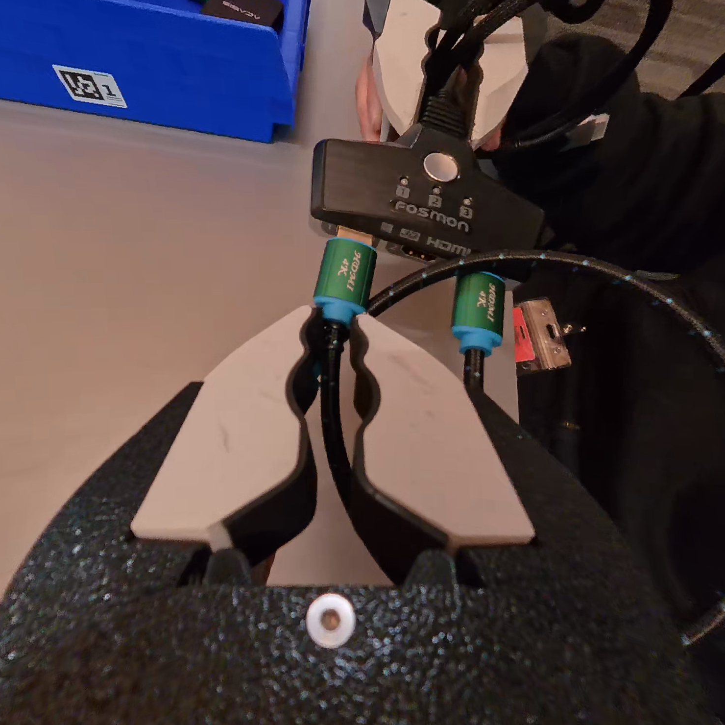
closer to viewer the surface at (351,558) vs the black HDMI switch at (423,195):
The black HDMI switch at (423,195)
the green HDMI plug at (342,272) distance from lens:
13.9 cm
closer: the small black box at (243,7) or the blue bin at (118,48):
The blue bin
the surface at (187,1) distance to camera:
34.0 cm
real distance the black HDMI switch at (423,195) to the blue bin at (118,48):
24.5 cm
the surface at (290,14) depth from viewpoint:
29.9 cm
